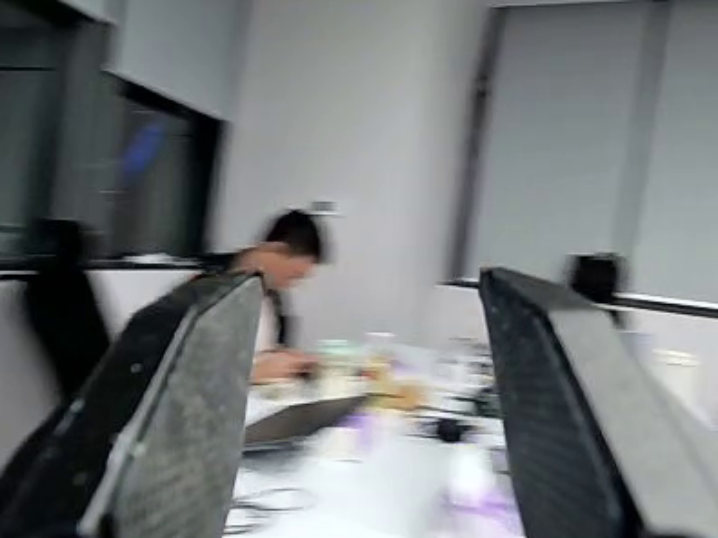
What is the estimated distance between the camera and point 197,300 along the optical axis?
0.262 feet

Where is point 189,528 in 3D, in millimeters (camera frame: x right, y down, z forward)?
(-21, 33, 73)

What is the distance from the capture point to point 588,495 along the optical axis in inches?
2.35

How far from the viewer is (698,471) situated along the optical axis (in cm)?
5.6

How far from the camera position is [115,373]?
0.068 meters

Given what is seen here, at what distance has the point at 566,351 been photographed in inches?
2.61

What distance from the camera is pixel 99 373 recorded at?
68mm

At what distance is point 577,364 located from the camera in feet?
0.212

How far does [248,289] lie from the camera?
0.313ft

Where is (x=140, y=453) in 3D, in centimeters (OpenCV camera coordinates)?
(-2.3, 1.9, 6.1)

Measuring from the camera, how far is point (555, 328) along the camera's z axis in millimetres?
69

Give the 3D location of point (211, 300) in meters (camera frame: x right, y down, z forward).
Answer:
(-0.021, 0.004, 0.081)
